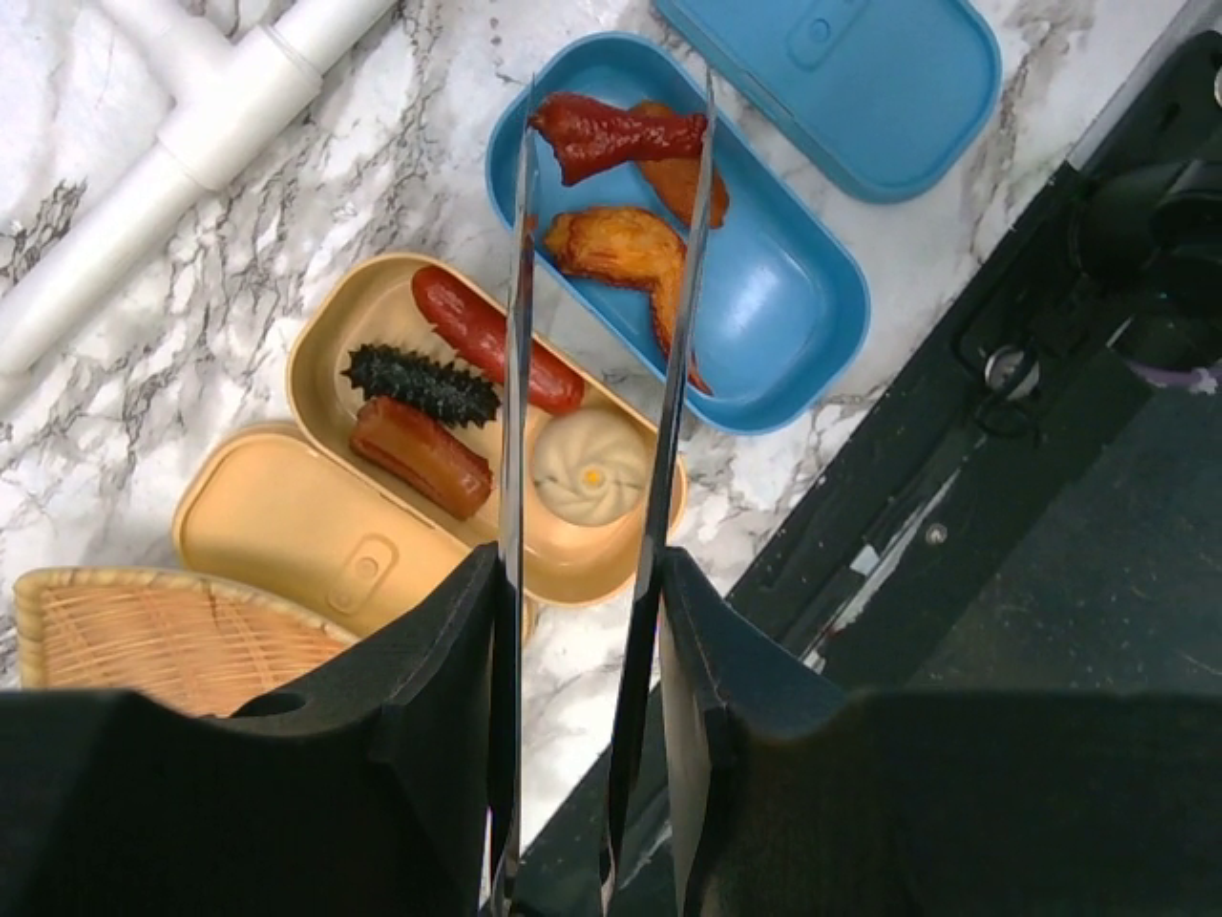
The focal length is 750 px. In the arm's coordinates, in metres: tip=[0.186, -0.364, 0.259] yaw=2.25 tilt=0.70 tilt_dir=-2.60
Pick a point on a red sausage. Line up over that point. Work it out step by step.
Red sausage: at (464, 319)
Going straight down, the gripper lands at: (552, 424)
Gap right in the image ~ -0.039 m
Gap up in the image ~ 0.050 m
Image right, in the arm's axes = (cos(yaw), sin(yaw)) = (cos(2.25), sin(2.25)) = (-0.628, 0.778)
Image up, in the arm's axes = (-sin(yaw), cos(yaw)) = (-0.778, -0.628)
Move = gap right * image right + gap up * image up = -0.039 * (-0.628, 0.778) + 0.050 * (-0.778, -0.628) = (-0.014, -0.062) m
New position = tip + move = (0.186, -0.364) + (-0.014, -0.062) = (0.172, -0.426) m
Distance to move = sqrt((-0.014)**2 + (-0.062)**2) = 0.064 m
Lined up already (within 0.02 m)? 0.064 >= 0.02, so no
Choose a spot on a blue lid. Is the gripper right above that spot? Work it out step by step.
Blue lid: at (881, 86)
Going straight down, the gripper lands at: (552, 424)
Gap right in the image ~ 0.162 m
Gap up in the image ~ 0.161 m
Image right, in the arm's axes = (cos(yaw), sin(yaw)) = (cos(2.25), sin(2.25)) = (-0.628, 0.778)
Image up, in the arm's axes = (-sin(yaw), cos(yaw)) = (-0.778, -0.628)
Move = gap right * image right + gap up * image up = 0.162 * (-0.628, 0.778) + 0.161 * (-0.778, -0.628) = (-0.227, 0.025) m
New position = tip + move = (0.186, -0.364) + (-0.227, 0.025) = (-0.041, -0.339) m
Distance to move = sqrt((-0.227)**2 + 0.025**2) = 0.228 m
Lined up (within 0.02 m)? 0.228 >= 0.02, so no
